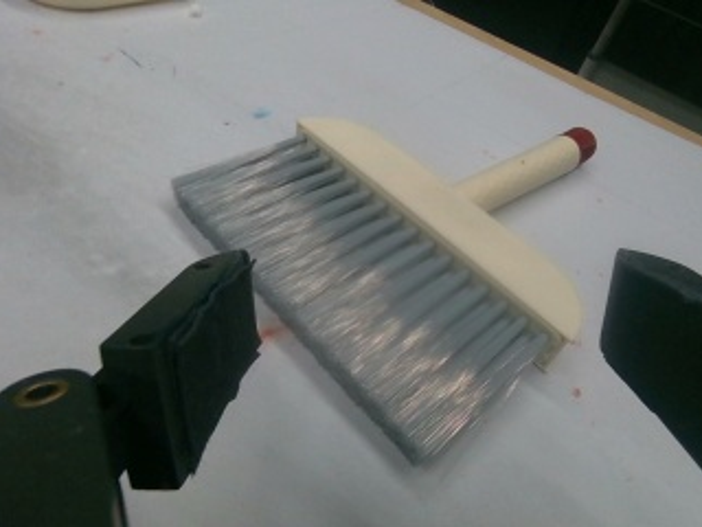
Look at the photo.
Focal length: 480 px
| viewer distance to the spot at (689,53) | 128.9 centimeters. |
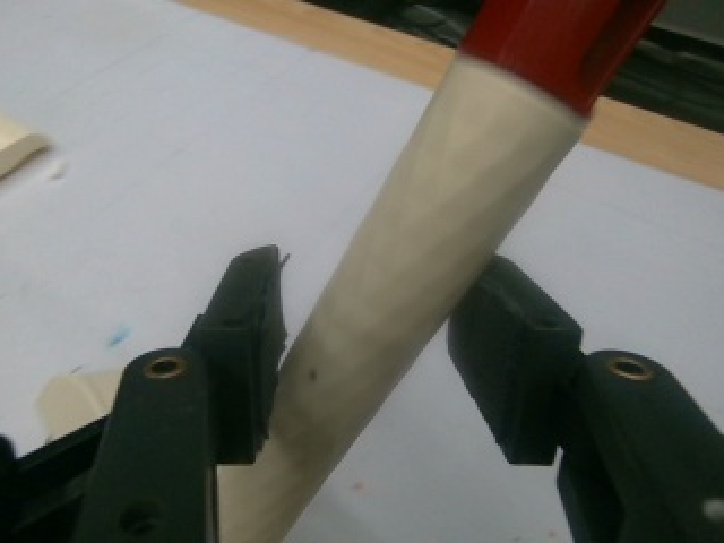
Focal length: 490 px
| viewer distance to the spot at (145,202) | 28.1 centimeters. |
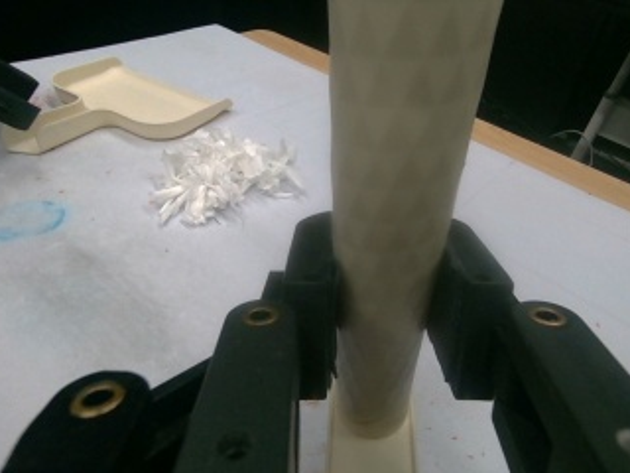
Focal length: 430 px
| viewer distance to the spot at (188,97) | 48.3 centimeters. |
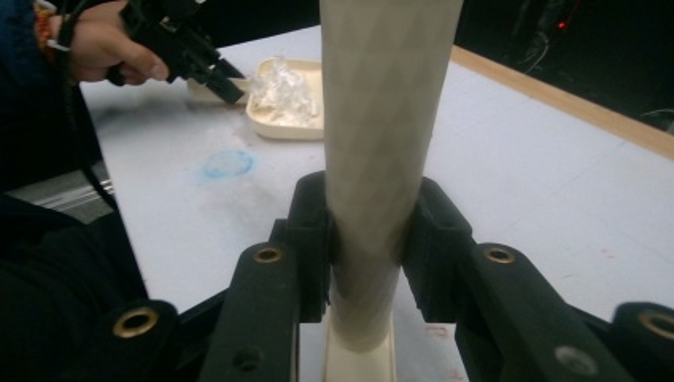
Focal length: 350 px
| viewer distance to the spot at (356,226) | 8.5 centimeters. |
